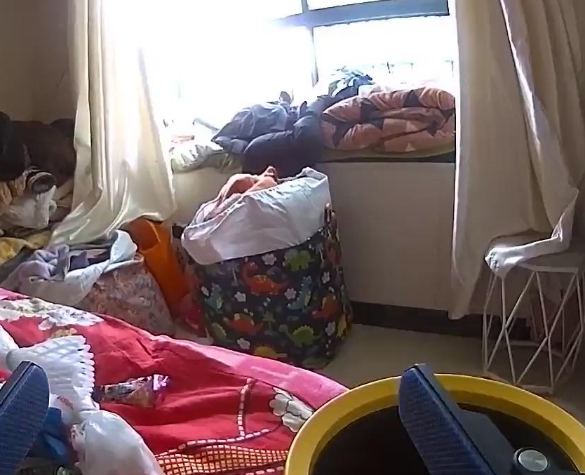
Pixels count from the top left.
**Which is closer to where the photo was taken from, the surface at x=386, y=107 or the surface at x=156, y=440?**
The surface at x=156, y=440.

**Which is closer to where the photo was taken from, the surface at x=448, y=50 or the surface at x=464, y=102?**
The surface at x=464, y=102.

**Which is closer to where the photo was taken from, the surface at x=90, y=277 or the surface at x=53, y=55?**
The surface at x=90, y=277.

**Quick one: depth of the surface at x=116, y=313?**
About 1.43 meters.

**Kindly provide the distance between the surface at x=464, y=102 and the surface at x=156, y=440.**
About 1.22 meters.

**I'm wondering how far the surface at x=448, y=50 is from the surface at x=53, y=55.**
About 2.29 meters.

